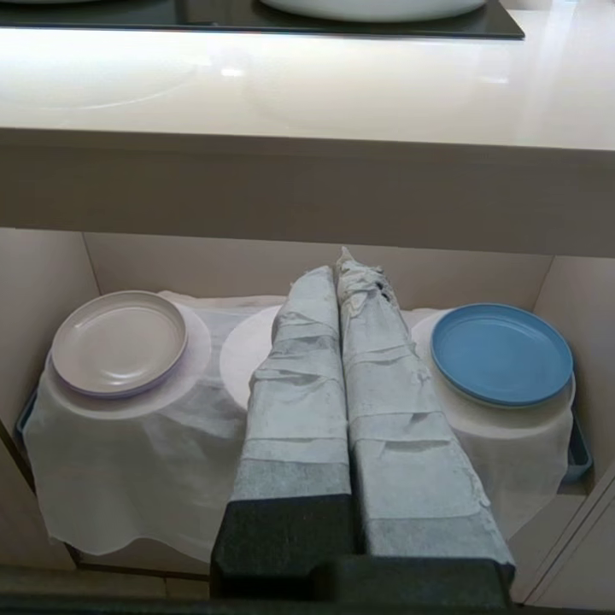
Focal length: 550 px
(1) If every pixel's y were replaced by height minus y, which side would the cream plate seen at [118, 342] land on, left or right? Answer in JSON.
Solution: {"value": "left"}
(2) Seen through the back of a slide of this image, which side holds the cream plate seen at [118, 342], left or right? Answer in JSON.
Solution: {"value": "right"}
